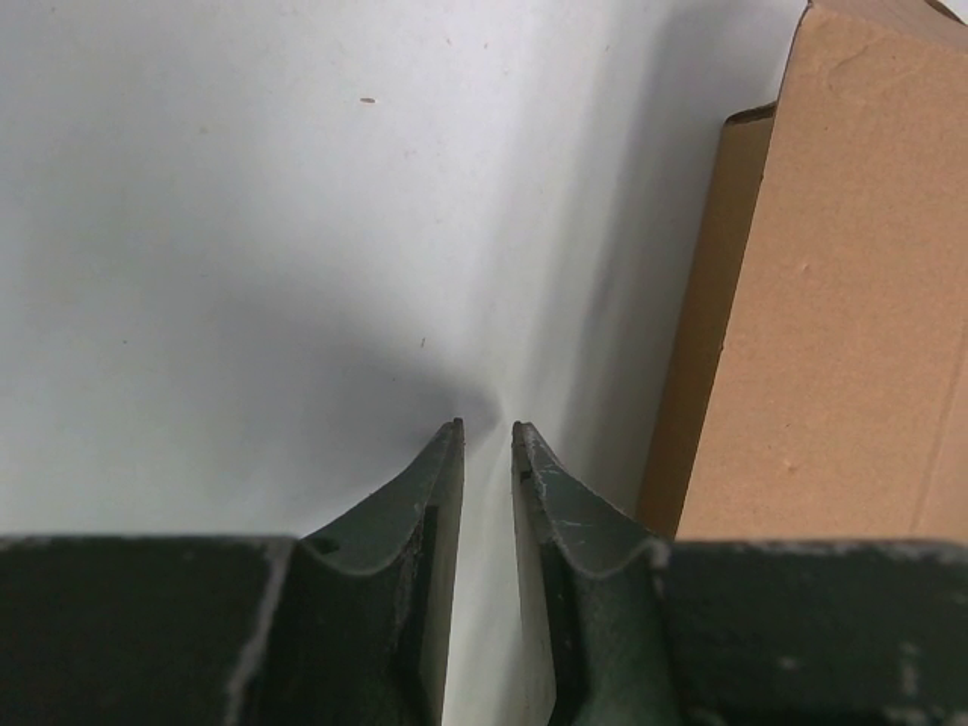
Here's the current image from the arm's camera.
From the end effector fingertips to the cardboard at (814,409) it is 8 cm.
